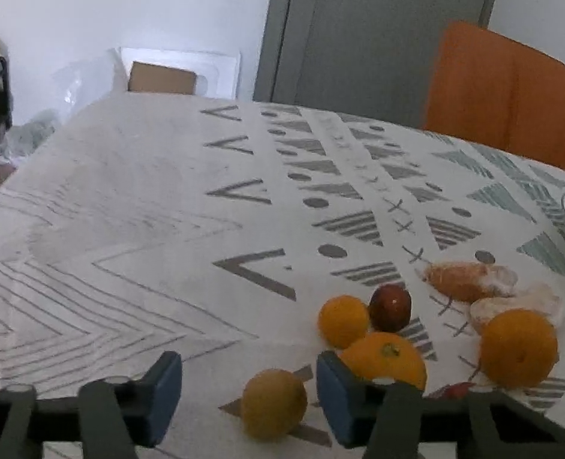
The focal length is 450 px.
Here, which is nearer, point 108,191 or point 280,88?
point 108,191

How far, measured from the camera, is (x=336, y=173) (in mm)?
376

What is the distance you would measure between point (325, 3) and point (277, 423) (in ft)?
5.45

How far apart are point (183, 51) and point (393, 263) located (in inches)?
59.67

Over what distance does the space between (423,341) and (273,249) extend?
0.10 metres

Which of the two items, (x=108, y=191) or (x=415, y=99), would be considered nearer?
(x=108, y=191)

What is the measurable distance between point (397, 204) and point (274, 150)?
121 mm

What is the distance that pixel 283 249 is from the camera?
26.9 centimetres

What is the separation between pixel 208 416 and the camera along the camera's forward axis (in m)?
0.17

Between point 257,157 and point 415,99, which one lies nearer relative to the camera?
point 257,157

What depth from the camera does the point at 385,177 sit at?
1.273 ft

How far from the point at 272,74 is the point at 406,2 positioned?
2.009ft

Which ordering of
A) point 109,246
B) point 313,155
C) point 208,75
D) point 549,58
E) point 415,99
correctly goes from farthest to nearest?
point 415,99
point 208,75
point 549,58
point 313,155
point 109,246

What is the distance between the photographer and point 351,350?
0.18 meters

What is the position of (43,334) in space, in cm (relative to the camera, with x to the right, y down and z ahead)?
(-10.9, 4.7, 17.9)

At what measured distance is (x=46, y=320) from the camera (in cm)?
18.6

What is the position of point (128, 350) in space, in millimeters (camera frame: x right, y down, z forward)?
(-68, 53, 184)

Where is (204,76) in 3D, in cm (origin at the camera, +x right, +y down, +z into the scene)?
(-29.0, -58.5, 161.4)

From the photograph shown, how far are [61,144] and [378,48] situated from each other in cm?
155.7

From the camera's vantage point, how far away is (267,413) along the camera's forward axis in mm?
157

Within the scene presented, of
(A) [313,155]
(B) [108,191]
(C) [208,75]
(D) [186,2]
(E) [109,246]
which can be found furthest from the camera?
(C) [208,75]

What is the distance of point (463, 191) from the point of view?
40.5 centimetres

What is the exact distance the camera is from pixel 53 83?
141.9 centimetres
